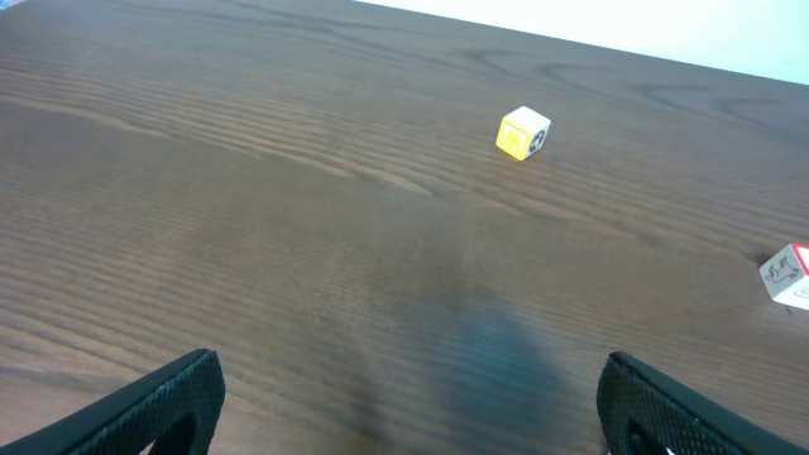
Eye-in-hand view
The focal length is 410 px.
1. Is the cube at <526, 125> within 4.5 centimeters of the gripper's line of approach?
no
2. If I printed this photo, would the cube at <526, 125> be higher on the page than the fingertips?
yes
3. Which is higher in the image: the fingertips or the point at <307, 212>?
the point at <307, 212>
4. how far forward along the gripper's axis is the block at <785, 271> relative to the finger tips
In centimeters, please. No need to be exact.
16 centimeters
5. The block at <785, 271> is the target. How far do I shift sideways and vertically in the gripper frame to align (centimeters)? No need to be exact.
right: 25 centimeters; down: 7 centimeters
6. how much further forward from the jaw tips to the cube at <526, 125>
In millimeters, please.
273 millimeters
